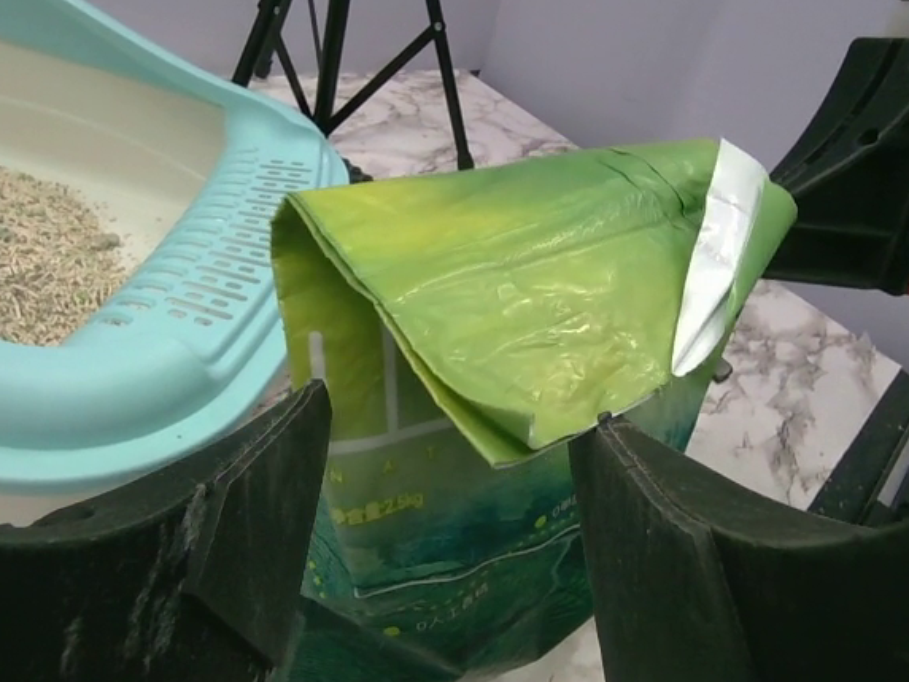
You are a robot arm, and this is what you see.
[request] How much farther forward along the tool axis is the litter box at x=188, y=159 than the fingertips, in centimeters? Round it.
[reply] 30 centimeters.
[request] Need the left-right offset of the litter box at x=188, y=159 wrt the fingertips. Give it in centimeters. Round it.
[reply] Left: 20 centimeters.
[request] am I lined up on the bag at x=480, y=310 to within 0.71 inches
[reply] No.
